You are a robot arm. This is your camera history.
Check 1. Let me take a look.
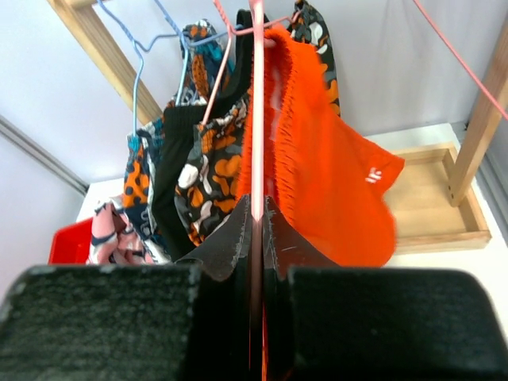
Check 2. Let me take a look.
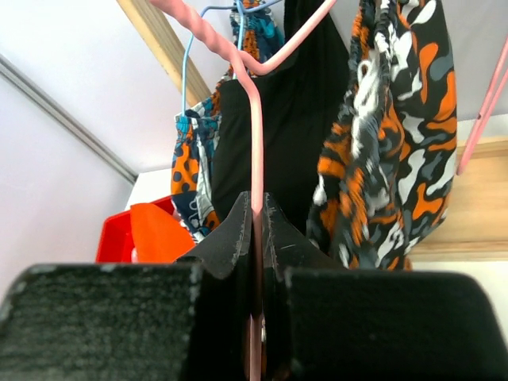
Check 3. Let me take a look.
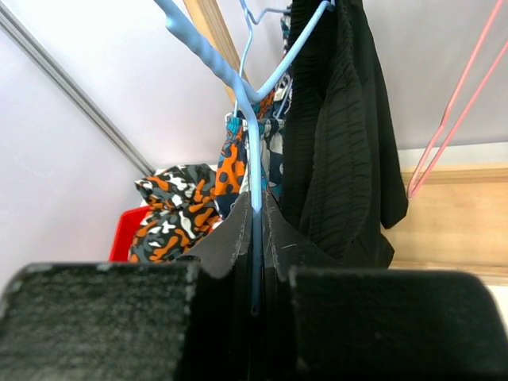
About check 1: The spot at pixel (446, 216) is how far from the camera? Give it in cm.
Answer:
about 63.9cm
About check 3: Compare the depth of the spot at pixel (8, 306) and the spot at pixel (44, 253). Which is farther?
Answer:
the spot at pixel (44, 253)
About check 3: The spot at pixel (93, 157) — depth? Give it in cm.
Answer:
about 87.5cm
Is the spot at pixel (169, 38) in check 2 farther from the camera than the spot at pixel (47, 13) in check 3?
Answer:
nope
